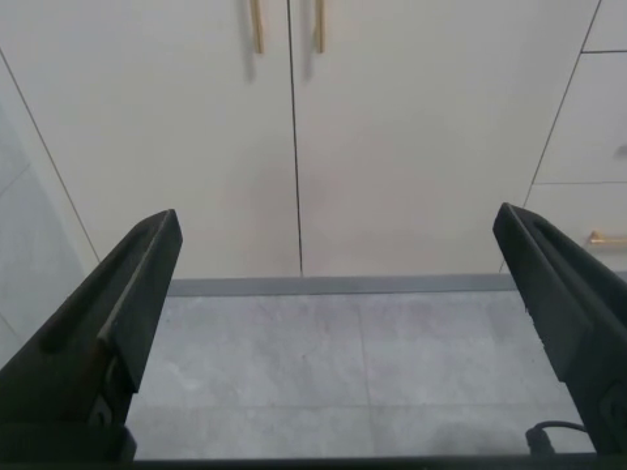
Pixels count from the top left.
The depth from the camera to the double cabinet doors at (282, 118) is 67.6 cm.
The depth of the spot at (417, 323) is 96.3 cm.
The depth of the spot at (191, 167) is 72.7 cm.
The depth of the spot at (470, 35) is 60.0 cm.
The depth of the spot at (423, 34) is 59.8 cm.
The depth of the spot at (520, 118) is 68.5 cm.
